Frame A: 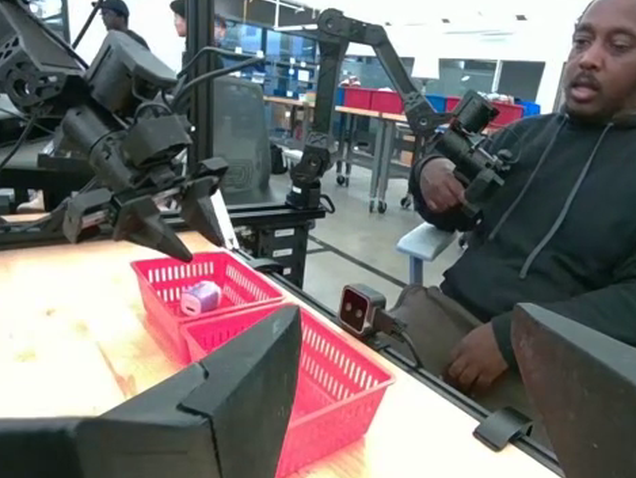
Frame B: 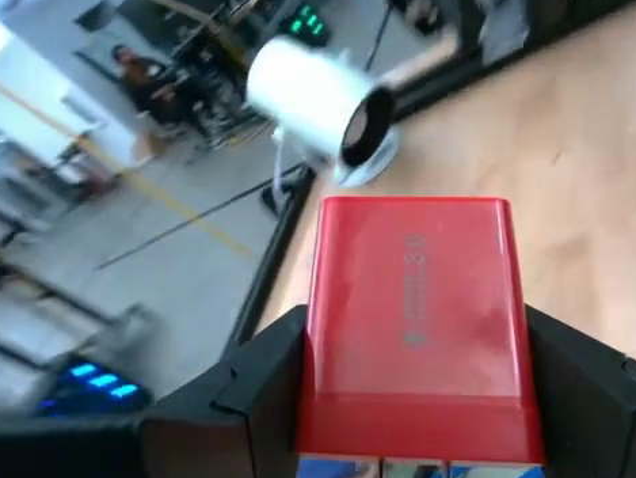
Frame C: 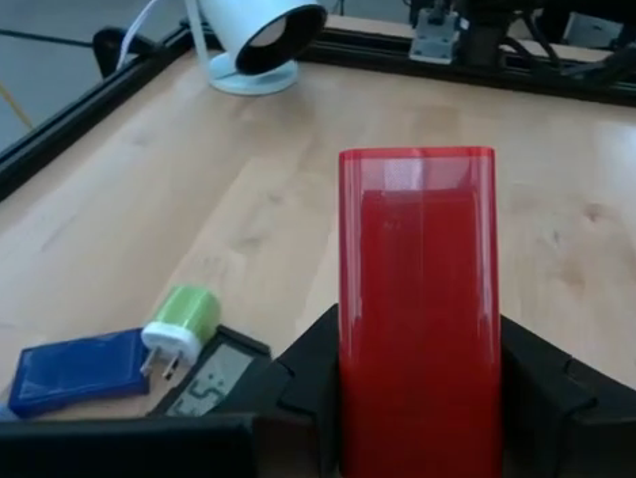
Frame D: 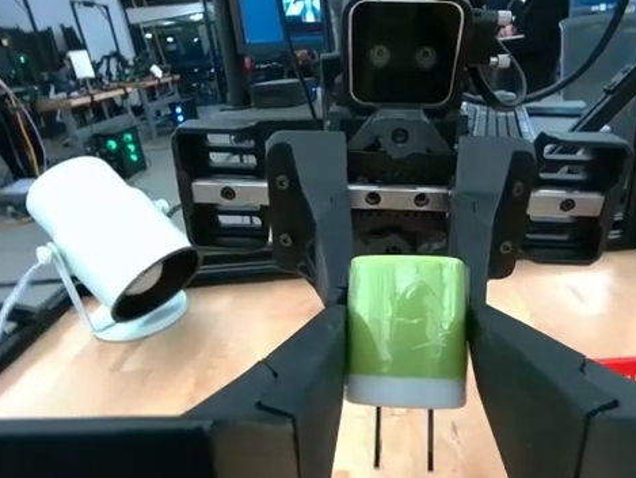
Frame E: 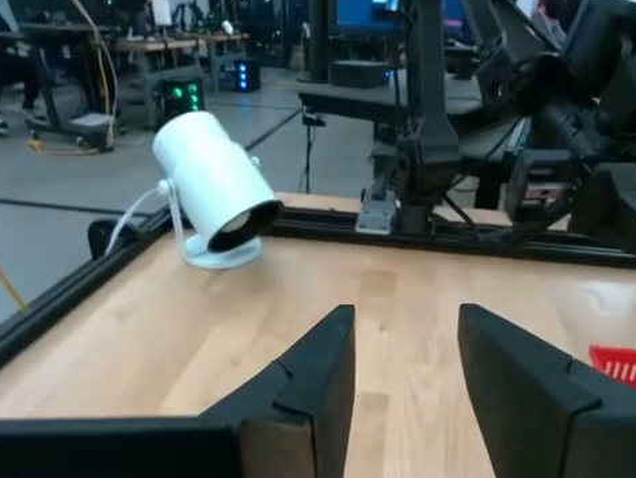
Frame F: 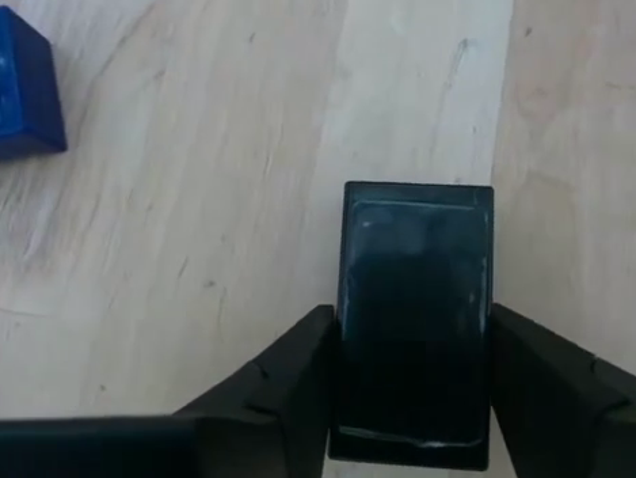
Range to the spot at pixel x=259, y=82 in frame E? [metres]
roughly 5.3 m
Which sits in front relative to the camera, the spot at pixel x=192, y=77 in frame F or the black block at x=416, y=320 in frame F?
the black block at x=416, y=320 in frame F
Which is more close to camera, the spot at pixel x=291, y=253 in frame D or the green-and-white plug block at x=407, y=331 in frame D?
the green-and-white plug block at x=407, y=331 in frame D
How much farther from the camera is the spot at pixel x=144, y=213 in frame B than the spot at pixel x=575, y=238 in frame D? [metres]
4.6 m
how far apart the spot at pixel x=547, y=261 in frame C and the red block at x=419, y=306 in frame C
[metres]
roughly 0.3 m
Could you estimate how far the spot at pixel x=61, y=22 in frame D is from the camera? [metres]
roughly 4.5 m
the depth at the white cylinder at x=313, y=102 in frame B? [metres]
roughly 0.5 m
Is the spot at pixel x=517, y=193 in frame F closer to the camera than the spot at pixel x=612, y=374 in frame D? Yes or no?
no
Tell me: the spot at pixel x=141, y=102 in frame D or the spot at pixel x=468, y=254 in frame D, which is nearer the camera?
the spot at pixel x=468, y=254 in frame D
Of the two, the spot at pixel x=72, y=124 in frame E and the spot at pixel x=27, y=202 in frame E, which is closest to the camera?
the spot at pixel x=27, y=202 in frame E
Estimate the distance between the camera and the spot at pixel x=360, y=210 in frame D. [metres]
roughly 0.2 m
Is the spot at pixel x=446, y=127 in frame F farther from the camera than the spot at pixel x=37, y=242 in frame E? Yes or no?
no
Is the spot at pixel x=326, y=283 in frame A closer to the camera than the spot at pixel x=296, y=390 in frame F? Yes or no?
no
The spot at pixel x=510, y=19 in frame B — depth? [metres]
roughly 0.5 m
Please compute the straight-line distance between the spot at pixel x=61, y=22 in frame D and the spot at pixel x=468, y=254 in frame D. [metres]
roughly 5.5 m
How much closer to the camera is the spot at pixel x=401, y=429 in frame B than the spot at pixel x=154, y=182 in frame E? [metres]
3.2 m
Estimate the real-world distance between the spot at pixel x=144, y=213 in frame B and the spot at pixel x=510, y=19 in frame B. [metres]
roughly 4.7 m
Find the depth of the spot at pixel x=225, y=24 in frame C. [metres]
roughly 0.4 m
